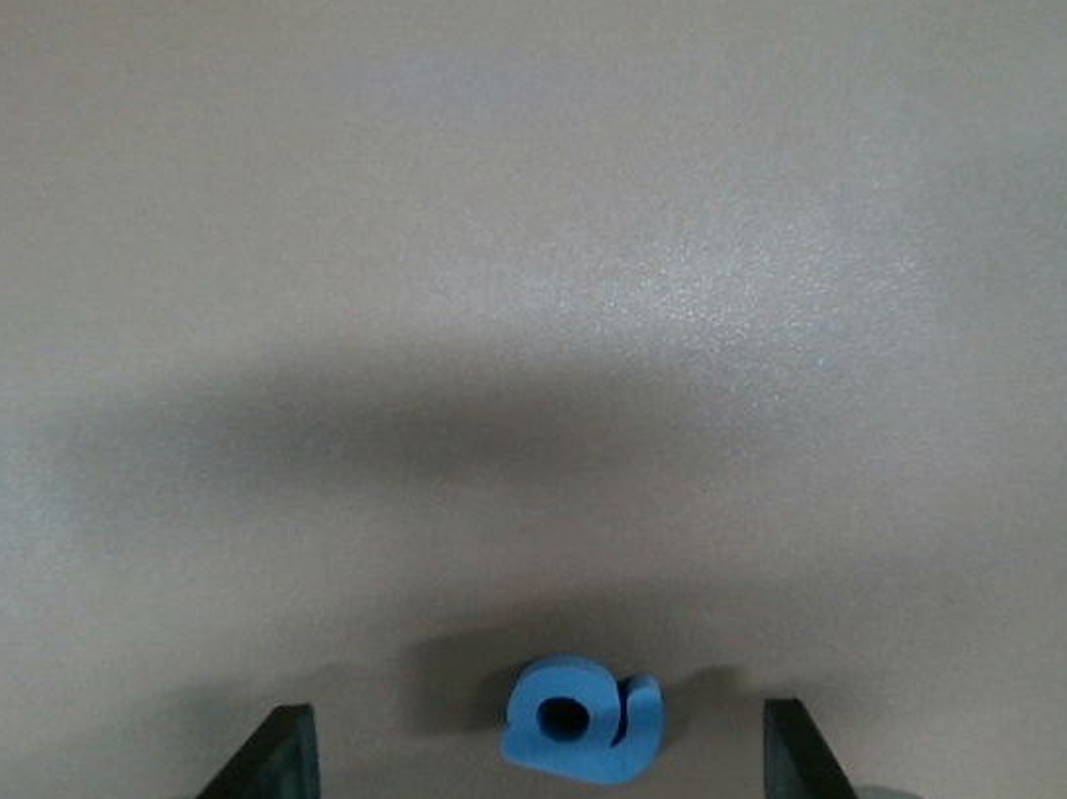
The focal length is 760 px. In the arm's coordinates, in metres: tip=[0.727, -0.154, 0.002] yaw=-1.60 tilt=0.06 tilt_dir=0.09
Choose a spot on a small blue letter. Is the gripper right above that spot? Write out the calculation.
Small blue letter: at (582, 723)
Going straight down, the gripper lands at: (542, 711)
Offset right in the picture ≈ 0.009 m
Offset up in the picture ≈ -0.003 m
Picture right, in the arm's axes = (cos(yaw), sin(yaw)) = (cos(-1.60), sin(-1.60)) = (-0.029, -1.000)
Picture up, in the arm's axes = (-sin(yaw), cos(yaw)) = (1.000, -0.029)
Move = offset right × picture right + offset up × picture up = 0.009 × (-0.029, -1.000) + (-0.003) × (1.000, -0.029) = (-0.003, -0.009) m
New position = tip + move = (0.727, -0.154) + (-0.003, -0.009) = (0.724, -0.163) m
Distance to move = √((-0.003)² + (-0.009)²) = 0.009 m
Lined up (within 0.02 m)? 0.009 < 0.02, so yes
